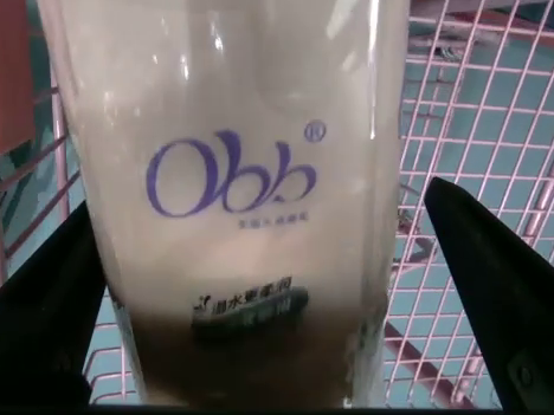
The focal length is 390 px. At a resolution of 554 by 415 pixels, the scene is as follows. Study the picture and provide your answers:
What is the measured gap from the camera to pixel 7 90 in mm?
94

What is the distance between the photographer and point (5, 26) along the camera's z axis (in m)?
0.091

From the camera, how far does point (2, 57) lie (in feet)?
0.297

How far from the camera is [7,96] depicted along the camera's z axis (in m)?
0.094
